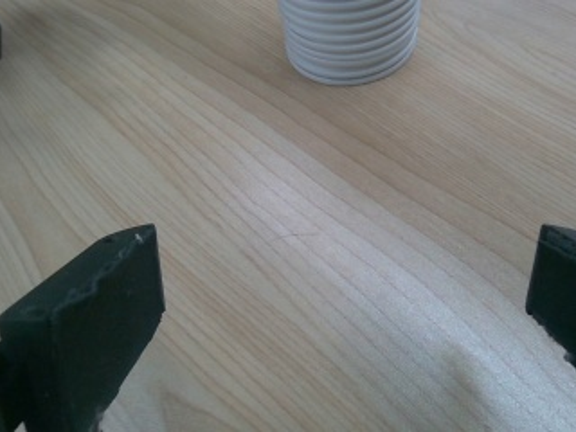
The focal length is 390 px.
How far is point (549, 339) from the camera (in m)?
0.13
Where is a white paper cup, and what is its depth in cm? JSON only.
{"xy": [350, 36], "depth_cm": 18.0}
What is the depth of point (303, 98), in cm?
20.5
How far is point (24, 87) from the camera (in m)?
0.24
